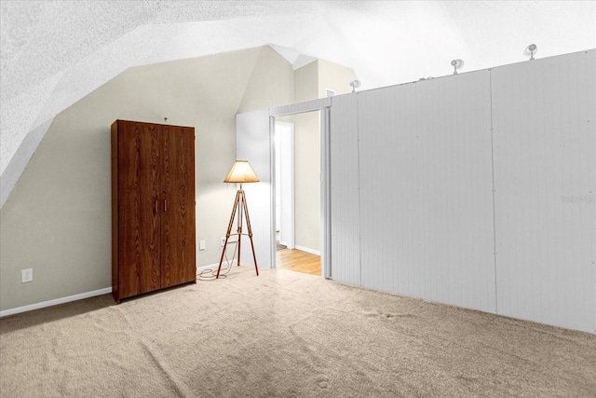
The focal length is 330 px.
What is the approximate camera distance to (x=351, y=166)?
11.7 feet

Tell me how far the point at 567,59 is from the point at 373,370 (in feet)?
8.55

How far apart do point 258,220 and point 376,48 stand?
2590 millimetres

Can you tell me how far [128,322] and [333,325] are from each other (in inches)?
67.0

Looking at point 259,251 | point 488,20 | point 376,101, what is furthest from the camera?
point 259,251

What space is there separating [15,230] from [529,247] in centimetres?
435

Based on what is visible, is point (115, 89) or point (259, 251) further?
point (259, 251)

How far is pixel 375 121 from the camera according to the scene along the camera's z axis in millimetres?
3381

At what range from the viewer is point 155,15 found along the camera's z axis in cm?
118

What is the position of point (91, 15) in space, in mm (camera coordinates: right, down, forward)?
(-499, -444, 801)

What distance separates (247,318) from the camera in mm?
2795

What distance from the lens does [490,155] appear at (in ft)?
9.11

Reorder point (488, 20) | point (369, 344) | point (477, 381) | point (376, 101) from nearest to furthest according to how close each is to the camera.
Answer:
point (477, 381) → point (369, 344) → point (488, 20) → point (376, 101)

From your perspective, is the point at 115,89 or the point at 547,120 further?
the point at 115,89

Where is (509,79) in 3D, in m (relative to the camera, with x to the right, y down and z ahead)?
(1.71, -0.96, 2.67)

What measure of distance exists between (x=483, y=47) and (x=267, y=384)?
3303 millimetres

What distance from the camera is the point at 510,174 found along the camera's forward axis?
2.70m

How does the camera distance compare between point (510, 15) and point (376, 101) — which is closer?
point (510, 15)

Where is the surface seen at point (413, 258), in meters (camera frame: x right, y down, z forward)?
(1.11, 0.58, 3.20)

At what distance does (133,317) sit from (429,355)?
2.37 m

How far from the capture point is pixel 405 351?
7.29ft

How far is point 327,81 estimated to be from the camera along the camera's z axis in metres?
5.20

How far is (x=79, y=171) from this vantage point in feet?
10.6
